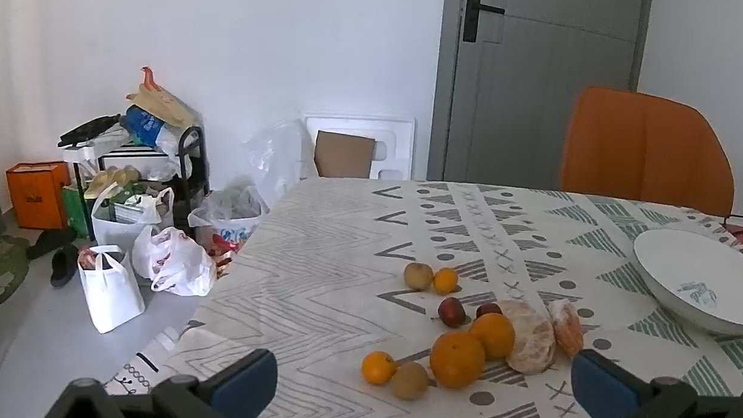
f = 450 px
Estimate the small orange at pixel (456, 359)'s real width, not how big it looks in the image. 4 cm
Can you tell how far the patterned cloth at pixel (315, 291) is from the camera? 41 cm
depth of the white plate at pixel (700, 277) 49 cm
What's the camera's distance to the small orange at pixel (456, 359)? 32 cm
